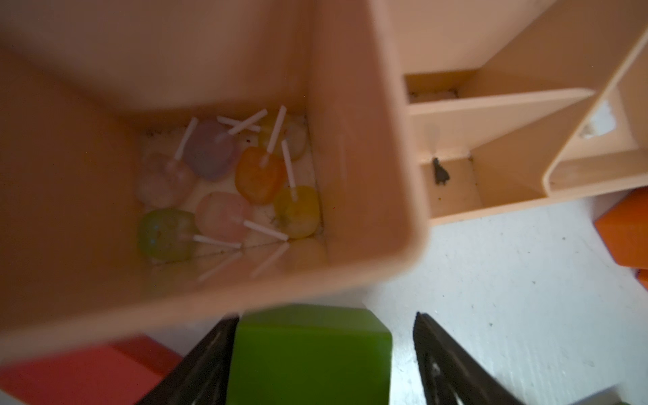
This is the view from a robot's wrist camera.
The left/right gap between the gripper fingers and the green block measures 0.5 cm left.
The distance between the lens and the green block is 8.1 cm.
